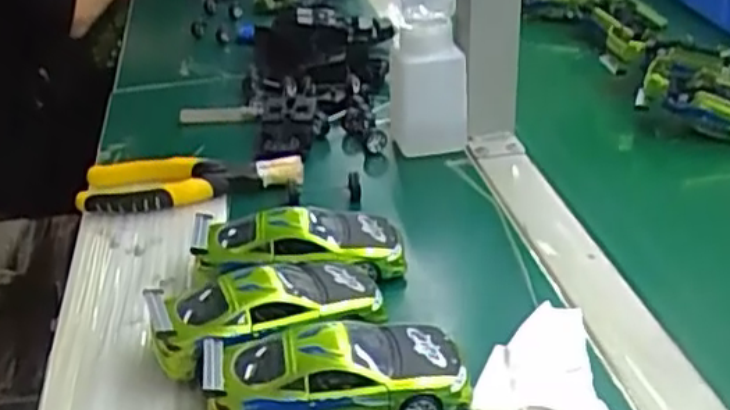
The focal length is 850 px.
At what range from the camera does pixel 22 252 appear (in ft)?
3.273

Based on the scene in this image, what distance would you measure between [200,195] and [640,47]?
16.15 inches

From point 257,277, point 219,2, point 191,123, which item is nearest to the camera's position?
point 257,277

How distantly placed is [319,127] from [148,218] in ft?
0.579

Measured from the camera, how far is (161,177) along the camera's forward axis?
0.644 meters

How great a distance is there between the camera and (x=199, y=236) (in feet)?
1.789

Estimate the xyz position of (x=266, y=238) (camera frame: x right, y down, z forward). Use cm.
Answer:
(-6.2, 2.1, 53.1)

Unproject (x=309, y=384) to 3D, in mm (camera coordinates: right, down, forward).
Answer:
(-27, 87, 411)

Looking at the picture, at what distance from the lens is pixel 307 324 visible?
17.61 inches

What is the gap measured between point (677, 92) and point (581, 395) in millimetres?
347

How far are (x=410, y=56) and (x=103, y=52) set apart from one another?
1.591m

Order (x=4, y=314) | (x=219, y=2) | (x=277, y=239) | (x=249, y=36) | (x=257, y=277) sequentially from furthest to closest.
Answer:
1. (x=219, y=2)
2. (x=249, y=36)
3. (x=4, y=314)
4. (x=277, y=239)
5. (x=257, y=277)

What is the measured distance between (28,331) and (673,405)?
2.185 feet

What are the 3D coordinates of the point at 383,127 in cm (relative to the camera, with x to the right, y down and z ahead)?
(1.5, -6.5, 71.2)

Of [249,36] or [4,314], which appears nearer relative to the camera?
[4,314]

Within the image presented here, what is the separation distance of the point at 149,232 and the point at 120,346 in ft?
0.380

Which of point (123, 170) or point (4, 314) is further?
point (4, 314)

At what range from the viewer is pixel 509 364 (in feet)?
1.471

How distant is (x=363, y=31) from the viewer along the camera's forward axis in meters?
0.885

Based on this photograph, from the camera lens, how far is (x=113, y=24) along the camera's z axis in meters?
1.989

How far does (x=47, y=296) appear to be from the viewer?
0.911 m

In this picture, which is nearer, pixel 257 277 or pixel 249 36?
pixel 257 277

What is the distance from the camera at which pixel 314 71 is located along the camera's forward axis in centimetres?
82.1
